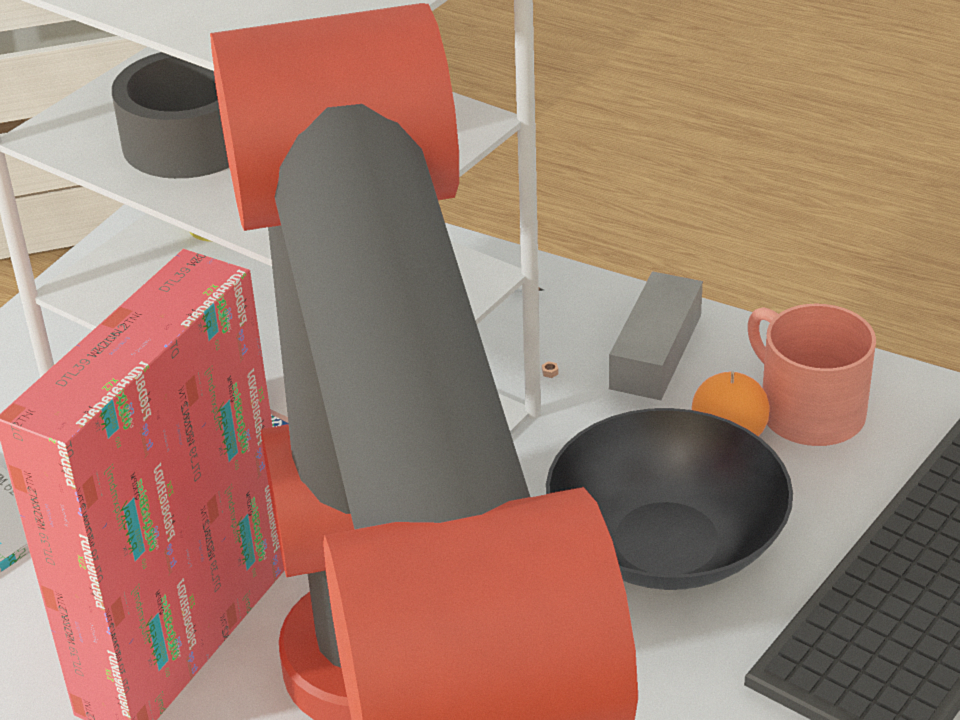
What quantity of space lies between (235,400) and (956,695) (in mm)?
527

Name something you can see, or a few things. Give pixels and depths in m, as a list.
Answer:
- bowl [678, 493]: 1.429 m
- mug [811, 391]: 1.440 m

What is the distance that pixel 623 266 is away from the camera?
8.977 feet

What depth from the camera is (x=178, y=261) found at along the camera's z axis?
4.036ft

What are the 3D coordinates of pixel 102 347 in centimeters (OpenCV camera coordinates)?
(-23.6, -0.8, 116.2)

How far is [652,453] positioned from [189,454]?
39.0cm

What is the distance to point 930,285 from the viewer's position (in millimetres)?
2674

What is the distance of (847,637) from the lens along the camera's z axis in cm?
129.5

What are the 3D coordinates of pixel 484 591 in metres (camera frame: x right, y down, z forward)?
(0.002, 0.086, 0.692)

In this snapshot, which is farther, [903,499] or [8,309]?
[8,309]

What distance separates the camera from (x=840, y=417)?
4.782 ft

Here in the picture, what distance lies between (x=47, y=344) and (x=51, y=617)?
30.0cm

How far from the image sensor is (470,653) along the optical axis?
68.6 cm

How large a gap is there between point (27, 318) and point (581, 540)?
0.83 meters

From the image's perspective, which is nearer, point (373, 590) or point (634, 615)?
point (373, 590)

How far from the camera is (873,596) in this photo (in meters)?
1.32

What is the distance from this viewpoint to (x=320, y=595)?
1.23 metres

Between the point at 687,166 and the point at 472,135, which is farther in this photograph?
the point at 687,166
